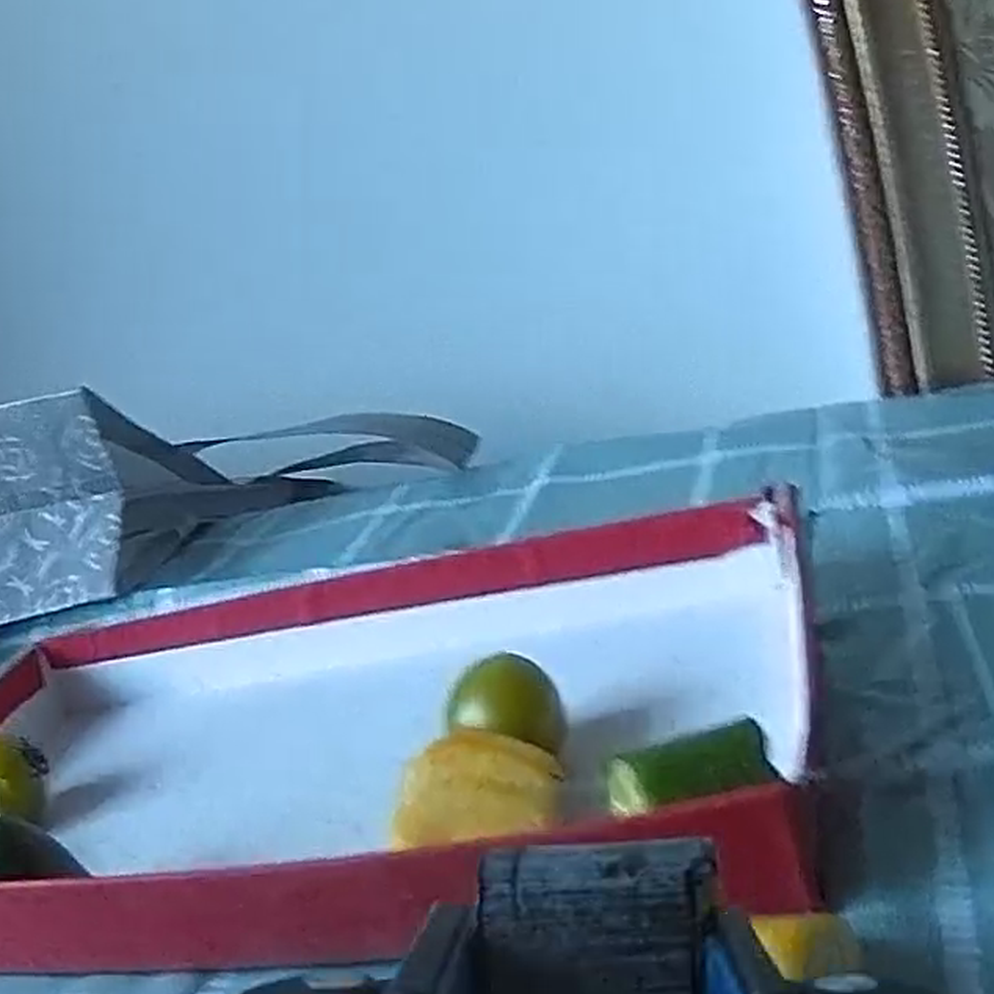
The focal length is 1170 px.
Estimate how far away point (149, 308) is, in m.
0.845
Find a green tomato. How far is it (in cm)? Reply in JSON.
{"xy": [510, 698], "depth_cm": 32.7}
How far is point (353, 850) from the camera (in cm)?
32.4
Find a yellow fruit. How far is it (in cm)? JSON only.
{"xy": [474, 783], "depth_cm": 29.4}
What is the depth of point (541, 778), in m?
0.297
